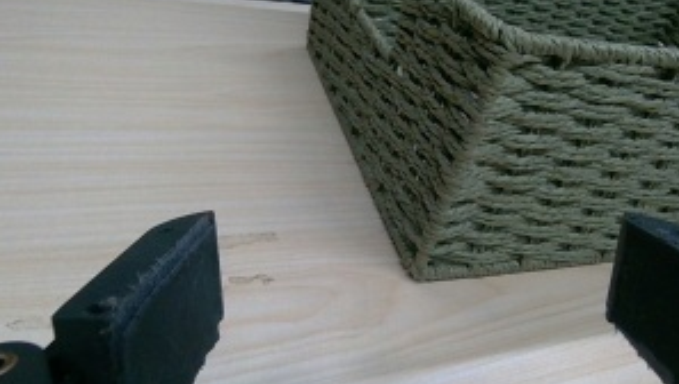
Could you tell me how far apart pixel (350, 147) and pixel (666, 353) really are? Answer: 244 mm
Which is farther from the spot the photo was taken from, pixel (350, 147) or pixel (593, 357)? Answer: pixel (350, 147)
What's the distance to pixel (666, 353) from the camera position? Answer: 83 mm
Which is the more faraway one, pixel (325, 341) or pixel (204, 195)? Answer: pixel (204, 195)
Pixel (380, 163) vs pixel (625, 69), which is nearer the lens? Answer: pixel (625, 69)
What is the Euclidean distance between pixel (593, 357) and pixel (625, 69)? Answer: 131 mm
